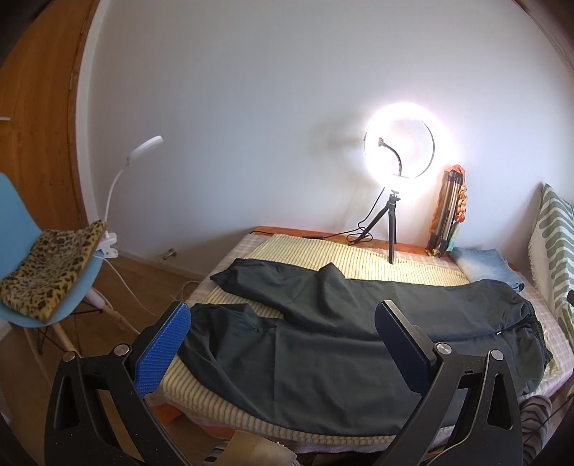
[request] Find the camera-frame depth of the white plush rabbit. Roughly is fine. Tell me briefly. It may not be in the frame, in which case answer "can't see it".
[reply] can't see it
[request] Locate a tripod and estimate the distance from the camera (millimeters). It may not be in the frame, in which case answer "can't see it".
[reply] (392, 222), 617 millimetres
